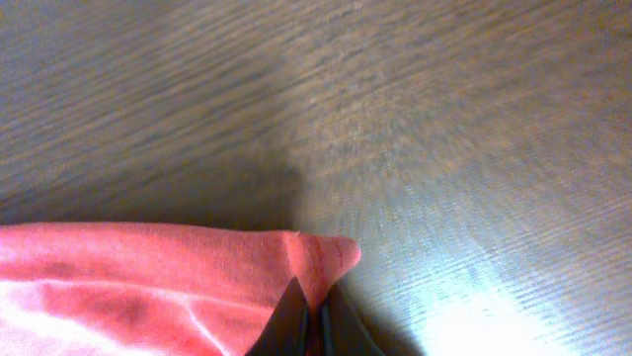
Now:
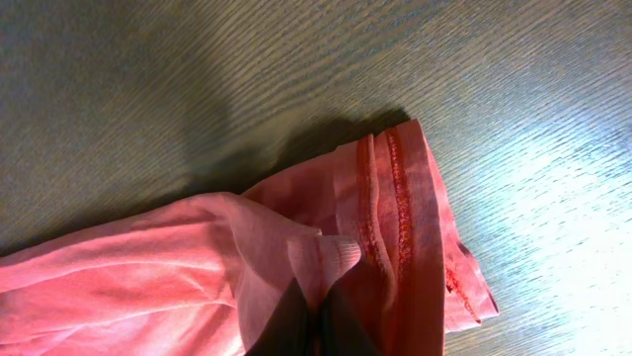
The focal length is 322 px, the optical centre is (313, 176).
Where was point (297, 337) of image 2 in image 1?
on the gripper
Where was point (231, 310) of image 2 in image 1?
out of view
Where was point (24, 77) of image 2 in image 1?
out of view
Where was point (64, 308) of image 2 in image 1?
out of view
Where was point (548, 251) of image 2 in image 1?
out of view
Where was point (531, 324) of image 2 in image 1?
out of view
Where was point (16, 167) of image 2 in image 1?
out of view
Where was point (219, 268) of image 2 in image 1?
out of view
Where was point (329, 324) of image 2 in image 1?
on the gripper
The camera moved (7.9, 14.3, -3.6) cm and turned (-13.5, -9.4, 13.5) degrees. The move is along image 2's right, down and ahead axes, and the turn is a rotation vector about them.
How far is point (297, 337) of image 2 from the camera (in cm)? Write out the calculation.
Same point in image 1: it moves with the camera, so can't triangulate
Estimated depth ~ 6.1 cm
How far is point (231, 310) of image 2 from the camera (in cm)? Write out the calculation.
Same point in image 1: out of view, so can't triangulate
Estimated depth ~ 22.7 cm
